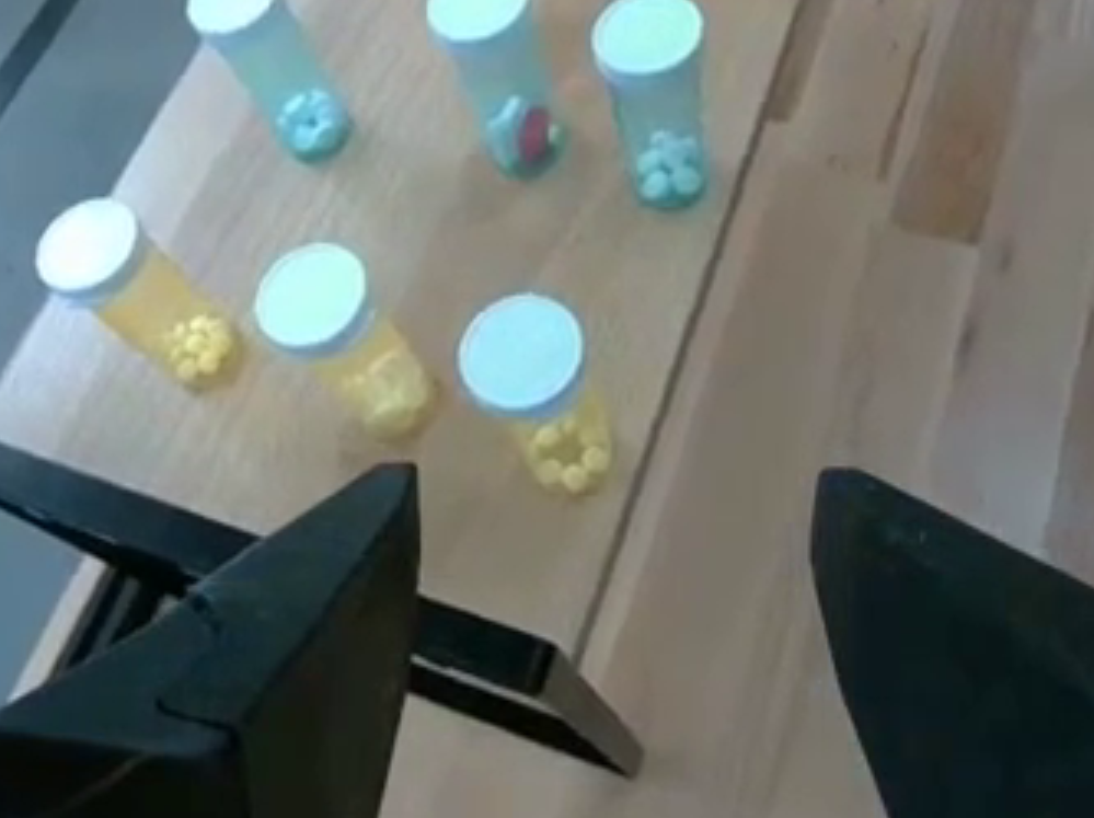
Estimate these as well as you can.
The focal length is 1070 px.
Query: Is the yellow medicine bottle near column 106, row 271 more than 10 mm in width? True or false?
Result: True.
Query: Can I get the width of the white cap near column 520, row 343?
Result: 26 mm.
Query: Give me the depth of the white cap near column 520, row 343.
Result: 222 mm.
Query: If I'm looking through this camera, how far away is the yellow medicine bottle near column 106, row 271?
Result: 255 mm.
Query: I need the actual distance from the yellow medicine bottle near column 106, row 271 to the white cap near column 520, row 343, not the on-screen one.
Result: 106 mm.
